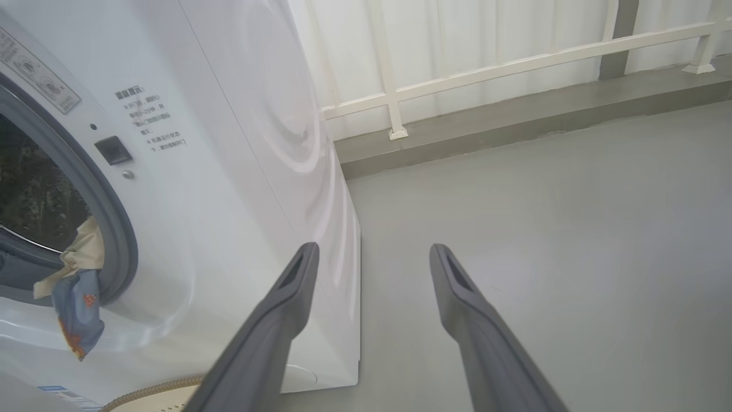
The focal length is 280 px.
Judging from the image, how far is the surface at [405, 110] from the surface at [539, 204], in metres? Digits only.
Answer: 0.703
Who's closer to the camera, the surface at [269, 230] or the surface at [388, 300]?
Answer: surface at [269, 230]
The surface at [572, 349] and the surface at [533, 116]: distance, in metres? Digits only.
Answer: 0.858
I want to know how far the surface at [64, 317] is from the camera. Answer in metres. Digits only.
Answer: 0.312
